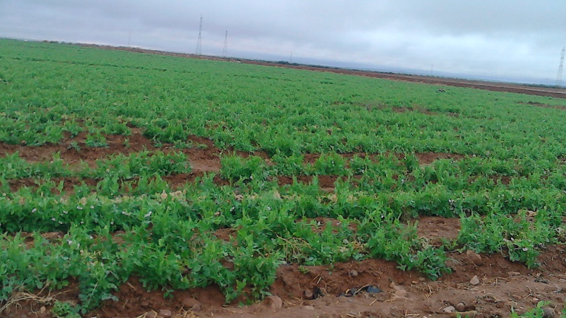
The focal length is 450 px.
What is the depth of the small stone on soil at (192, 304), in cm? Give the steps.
Edge pixels: (182, 304), (201, 304)
True span ≈ 15.6 cm
Span in the image = 201 − 182 = 19 px
Distance = focal length × true span ÷ span in the image = 450 × 15.6 ÷ 19 = 369.5 cm
